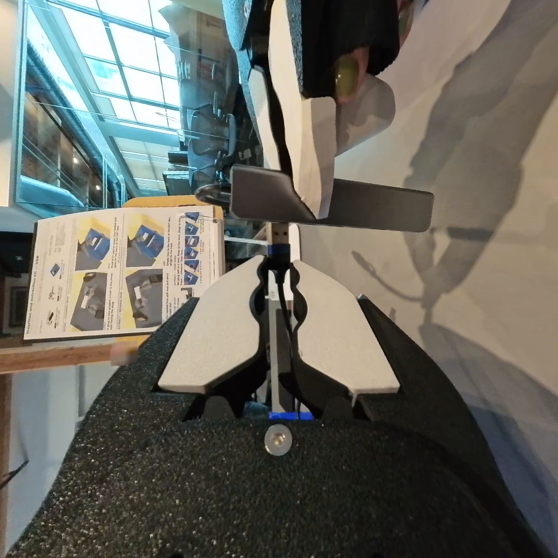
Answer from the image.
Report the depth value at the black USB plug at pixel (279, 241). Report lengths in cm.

I'd say 13 centimetres.

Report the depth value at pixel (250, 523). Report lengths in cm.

I'd say 4 centimetres.

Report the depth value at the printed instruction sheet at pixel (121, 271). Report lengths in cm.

I'd say 51 centimetres.

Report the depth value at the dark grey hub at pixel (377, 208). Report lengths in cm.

I'd say 15 centimetres.

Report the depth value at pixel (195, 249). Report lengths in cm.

I'd say 53 centimetres.

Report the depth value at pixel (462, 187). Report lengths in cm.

I'd say 20 centimetres.

